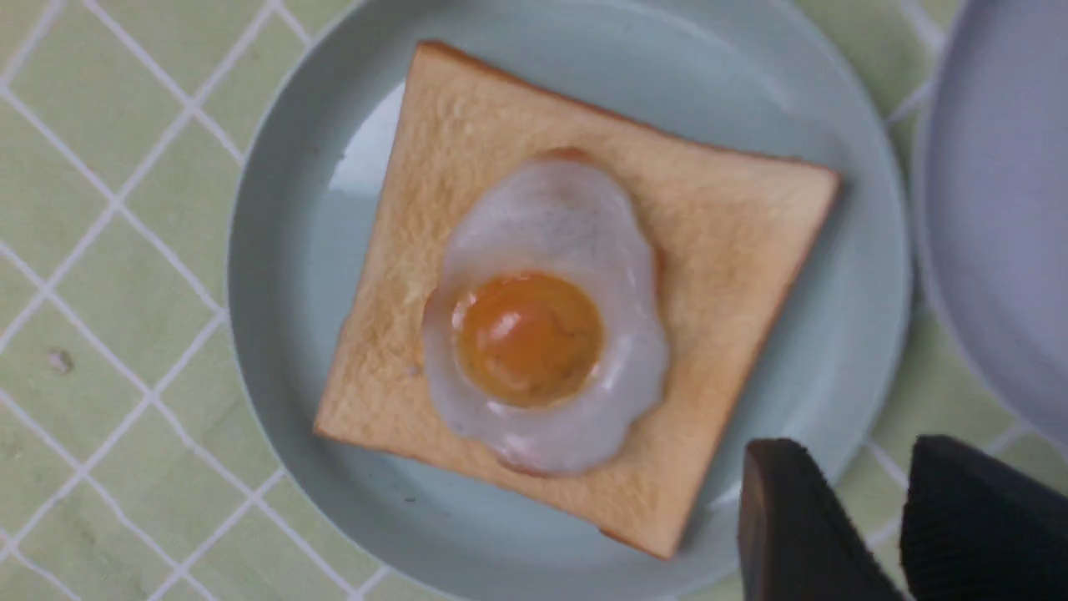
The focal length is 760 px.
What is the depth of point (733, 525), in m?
0.22
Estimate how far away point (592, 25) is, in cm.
19.7
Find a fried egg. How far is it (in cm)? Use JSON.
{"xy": [543, 330], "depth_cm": 18.9}
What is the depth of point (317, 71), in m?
0.20
